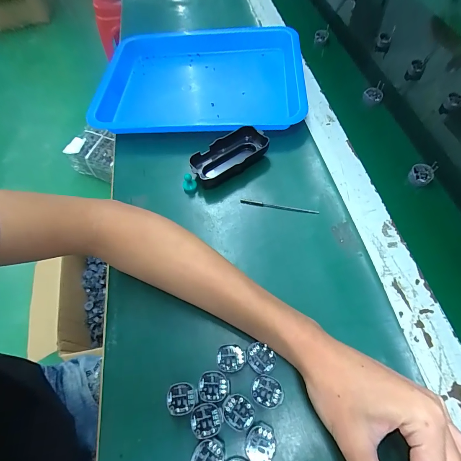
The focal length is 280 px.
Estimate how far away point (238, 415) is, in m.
0.245
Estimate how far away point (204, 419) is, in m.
0.244
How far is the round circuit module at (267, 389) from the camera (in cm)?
25.3
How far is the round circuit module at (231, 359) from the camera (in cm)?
26.9
